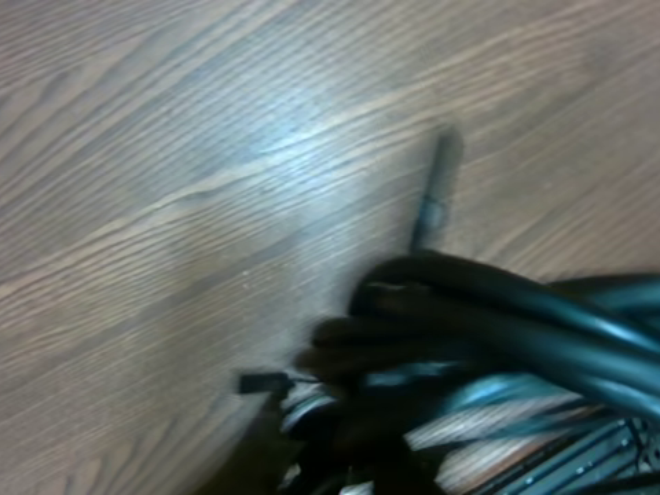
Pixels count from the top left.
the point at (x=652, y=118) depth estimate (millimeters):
424
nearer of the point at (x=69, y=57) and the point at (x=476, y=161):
point at (x=69, y=57)
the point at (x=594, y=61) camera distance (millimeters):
410
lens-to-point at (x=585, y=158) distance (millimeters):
416
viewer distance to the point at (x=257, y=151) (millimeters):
369
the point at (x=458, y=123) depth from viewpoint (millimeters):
394
